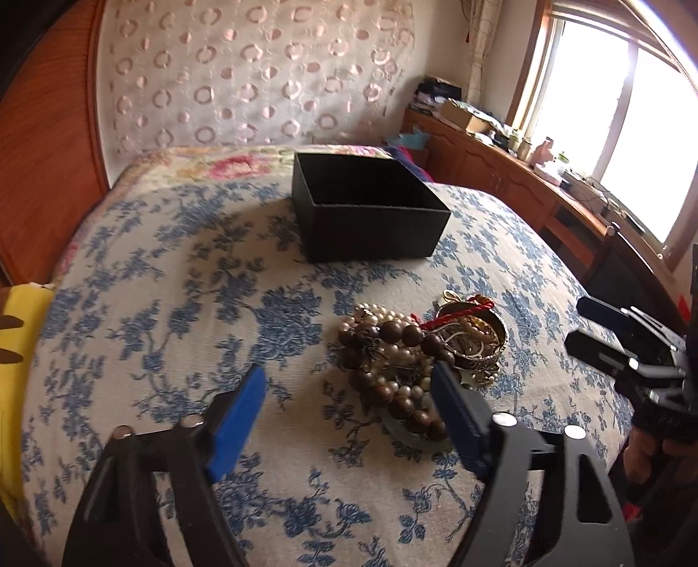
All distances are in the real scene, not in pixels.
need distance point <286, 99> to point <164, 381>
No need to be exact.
209 centimetres
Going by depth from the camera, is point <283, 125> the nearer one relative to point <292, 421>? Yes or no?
no
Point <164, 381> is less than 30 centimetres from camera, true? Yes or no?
yes
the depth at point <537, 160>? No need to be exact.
116 centimetres
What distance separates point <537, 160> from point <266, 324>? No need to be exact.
175 centimetres
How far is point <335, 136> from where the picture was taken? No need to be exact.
188 centimetres
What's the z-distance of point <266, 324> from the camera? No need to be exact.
18 centimetres
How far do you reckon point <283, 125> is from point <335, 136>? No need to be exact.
43 centimetres
